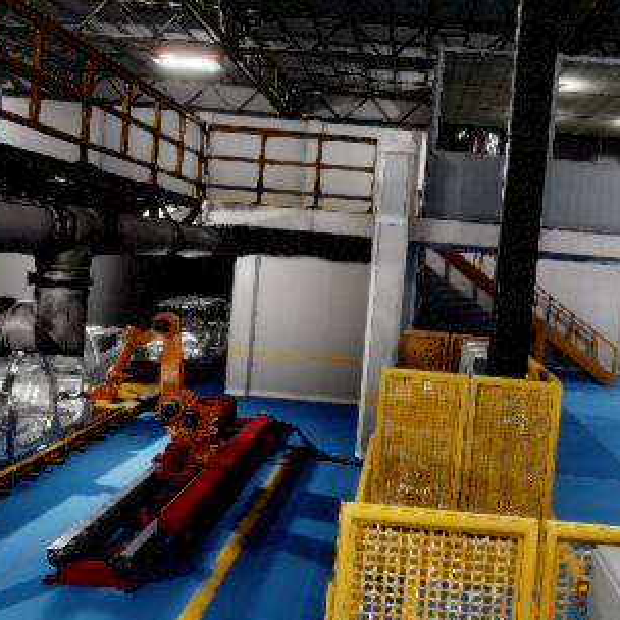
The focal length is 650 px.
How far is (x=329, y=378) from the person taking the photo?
1528 centimetres

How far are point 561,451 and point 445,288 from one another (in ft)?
36.3

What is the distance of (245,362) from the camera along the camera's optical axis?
15.5m

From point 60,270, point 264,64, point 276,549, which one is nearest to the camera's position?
point 60,270

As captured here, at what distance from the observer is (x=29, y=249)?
6009 mm

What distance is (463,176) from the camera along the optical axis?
1097 cm

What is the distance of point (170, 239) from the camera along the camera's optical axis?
8.87 meters

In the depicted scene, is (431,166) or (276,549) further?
(431,166)

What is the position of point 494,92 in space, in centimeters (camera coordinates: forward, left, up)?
(1313, -394, 461)

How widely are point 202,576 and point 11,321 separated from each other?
322cm

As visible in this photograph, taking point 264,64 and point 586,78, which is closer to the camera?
point 586,78

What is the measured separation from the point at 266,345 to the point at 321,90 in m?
11.4

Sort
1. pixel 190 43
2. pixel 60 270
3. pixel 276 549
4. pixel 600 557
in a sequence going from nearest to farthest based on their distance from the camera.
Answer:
pixel 600 557
pixel 60 270
pixel 276 549
pixel 190 43

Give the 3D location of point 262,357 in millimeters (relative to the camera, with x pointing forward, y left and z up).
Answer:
(15490, 994, -1061)

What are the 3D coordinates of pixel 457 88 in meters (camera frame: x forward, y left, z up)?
(13.17, -3.15, 4.67)

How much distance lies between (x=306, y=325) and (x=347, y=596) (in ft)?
39.4

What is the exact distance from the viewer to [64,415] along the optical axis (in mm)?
11078

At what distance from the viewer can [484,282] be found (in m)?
20.1

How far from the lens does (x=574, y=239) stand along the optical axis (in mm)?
10708

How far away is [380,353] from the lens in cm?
1108

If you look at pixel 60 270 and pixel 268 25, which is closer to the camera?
pixel 60 270

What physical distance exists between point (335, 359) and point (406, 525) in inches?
472

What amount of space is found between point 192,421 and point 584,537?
7.03 metres
